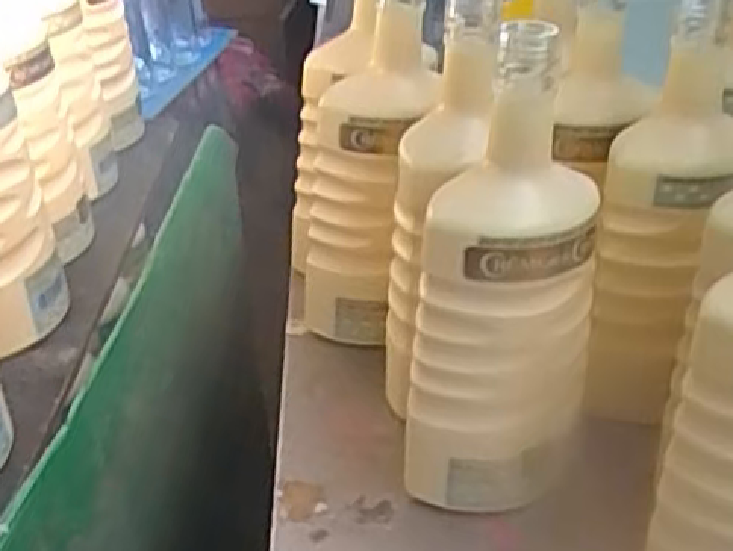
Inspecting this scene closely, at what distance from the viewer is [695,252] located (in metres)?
0.54

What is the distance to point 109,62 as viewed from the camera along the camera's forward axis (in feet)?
2.60

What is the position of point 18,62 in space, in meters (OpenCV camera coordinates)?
(-0.224, -0.137, 0.621)

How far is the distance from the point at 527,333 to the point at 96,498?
292mm

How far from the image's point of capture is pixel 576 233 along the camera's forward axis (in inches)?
18.48

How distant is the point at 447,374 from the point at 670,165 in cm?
16.7

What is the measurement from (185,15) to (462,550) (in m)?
0.88

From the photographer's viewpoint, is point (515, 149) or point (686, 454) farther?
point (515, 149)

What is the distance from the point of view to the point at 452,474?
52.2cm

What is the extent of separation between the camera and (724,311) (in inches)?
15.52

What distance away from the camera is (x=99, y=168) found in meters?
0.78

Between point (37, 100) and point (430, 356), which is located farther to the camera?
point (37, 100)

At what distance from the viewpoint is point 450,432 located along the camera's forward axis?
510 millimetres

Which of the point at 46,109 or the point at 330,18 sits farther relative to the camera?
the point at 330,18

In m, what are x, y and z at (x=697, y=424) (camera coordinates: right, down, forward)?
(0.139, 0.062, 0.412)

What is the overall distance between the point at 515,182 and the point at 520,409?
0.402 feet

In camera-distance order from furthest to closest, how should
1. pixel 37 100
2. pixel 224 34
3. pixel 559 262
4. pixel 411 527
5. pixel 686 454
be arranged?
pixel 224 34 > pixel 37 100 > pixel 411 527 > pixel 559 262 > pixel 686 454

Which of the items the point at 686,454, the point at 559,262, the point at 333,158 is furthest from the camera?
the point at 333,158

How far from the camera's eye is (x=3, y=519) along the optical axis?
19.58 inches

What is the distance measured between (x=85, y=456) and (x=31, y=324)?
0.09 meters

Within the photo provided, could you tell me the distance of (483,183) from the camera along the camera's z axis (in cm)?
46.7

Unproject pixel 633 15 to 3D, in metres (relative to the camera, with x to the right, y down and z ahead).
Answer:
(0.256, -0.249, 0.921)

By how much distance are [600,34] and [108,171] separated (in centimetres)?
43.4
